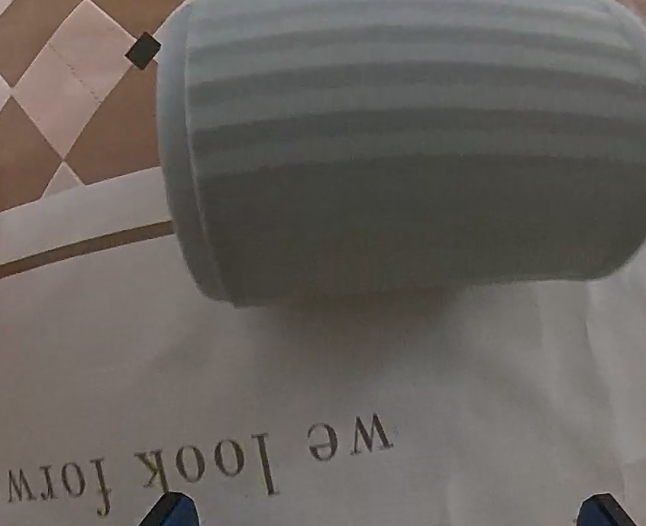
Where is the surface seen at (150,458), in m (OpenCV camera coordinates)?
(-0.058, 0.060, 0.136)

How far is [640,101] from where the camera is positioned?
7.5 centimetres

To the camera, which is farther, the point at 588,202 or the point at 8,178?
the point at 8,178

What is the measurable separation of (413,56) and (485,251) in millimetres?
44

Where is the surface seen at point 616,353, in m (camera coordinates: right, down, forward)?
(0.111, 0.030, 0.151)

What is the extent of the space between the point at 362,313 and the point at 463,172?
77 millimetres

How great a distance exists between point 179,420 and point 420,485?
3.21 inches

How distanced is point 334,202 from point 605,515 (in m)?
0.089

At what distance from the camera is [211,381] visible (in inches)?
5.59

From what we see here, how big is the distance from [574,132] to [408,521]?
0.414ft

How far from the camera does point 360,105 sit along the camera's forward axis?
2.98 inches

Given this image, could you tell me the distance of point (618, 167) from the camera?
7.9cm

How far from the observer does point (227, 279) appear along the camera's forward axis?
0.309ft

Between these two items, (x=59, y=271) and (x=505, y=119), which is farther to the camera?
(x=59, y=271)

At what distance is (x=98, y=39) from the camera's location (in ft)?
0.544

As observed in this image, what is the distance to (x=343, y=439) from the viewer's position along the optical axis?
140 millimetres

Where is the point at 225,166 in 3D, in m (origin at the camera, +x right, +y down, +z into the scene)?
(-0.017, -0.017, 0.078)

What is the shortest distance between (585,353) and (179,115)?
152 mm

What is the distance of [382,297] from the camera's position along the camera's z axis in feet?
0.493

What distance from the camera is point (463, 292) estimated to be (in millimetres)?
152

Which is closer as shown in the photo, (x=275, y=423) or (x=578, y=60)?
(x=578, y=60)
